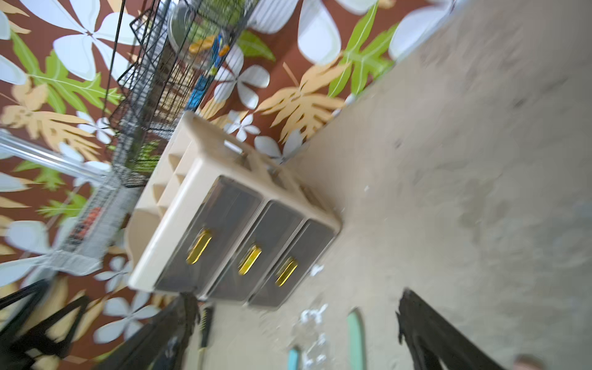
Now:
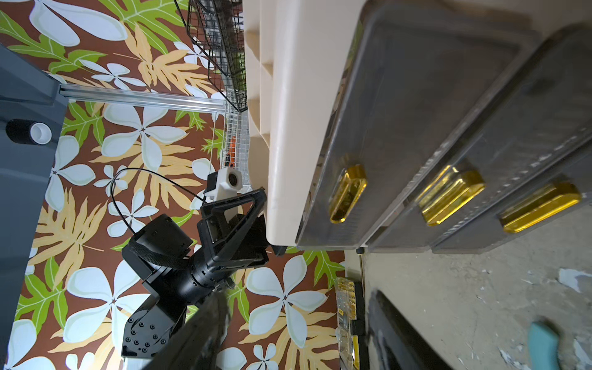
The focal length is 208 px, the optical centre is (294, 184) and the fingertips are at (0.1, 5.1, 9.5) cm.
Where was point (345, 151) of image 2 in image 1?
[204, 221]
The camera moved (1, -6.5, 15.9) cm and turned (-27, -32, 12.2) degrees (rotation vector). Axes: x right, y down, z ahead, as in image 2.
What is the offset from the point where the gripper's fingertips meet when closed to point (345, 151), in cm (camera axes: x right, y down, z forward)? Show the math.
Same point in image 1: (204, 221)
Lens distortion: small, but non-square pixels can throw off triangulation
Estimated depth ~ 10.9 cm
Right of the camera = (x - centre x) * depth / focal length = (345 - 294) * 10.9 / 208 = 2.7 cm
Down from the camera = (y - centre y) * depth / focal length = (151 - 184) * 10.9 / 208 = -1.7 cm
Offset = (right, down, depth) - fingertips = (2.7, -1.7, 10.9) - (0.1, 5.1, 9.5) = (2.6, -6.8, 1.4) cm
Would closing now pinch that exact spot? no
